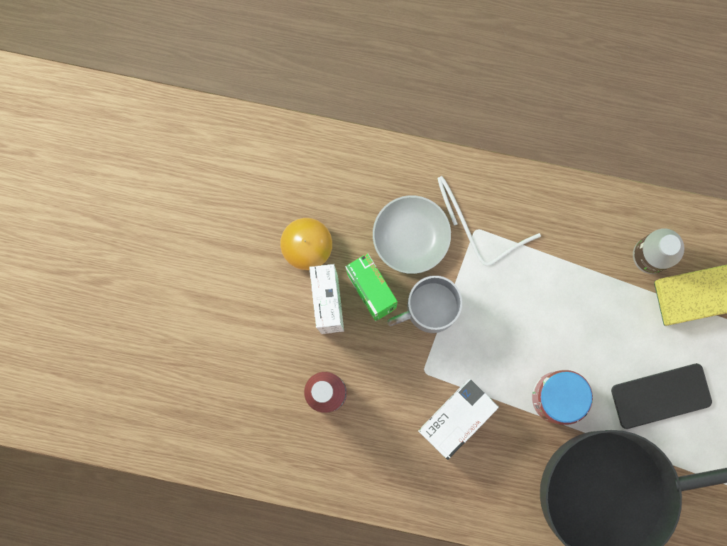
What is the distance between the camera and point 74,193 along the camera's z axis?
7.874 ft

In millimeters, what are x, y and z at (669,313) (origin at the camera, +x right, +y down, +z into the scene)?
(470, 63, 2330)

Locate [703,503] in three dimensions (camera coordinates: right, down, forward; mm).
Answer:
(525, 356, 2346)

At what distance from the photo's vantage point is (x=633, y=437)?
2.284m

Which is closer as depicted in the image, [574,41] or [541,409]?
[541,409]

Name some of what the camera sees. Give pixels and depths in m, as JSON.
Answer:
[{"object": "bowl", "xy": [412, 234], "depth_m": 2.384}]

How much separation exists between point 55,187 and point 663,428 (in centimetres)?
102.4

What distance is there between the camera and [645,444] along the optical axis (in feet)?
7.507

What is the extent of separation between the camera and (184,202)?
94.35 inches

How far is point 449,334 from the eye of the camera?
2.372 metres

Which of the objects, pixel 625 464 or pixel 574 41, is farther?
pixel 574 41

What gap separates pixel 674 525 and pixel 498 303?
1.410 ft

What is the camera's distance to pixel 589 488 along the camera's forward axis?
2345 mm

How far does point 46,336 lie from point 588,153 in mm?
1250

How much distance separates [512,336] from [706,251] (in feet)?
1.090

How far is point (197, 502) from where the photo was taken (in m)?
3.057

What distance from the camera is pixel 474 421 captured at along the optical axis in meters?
2.282
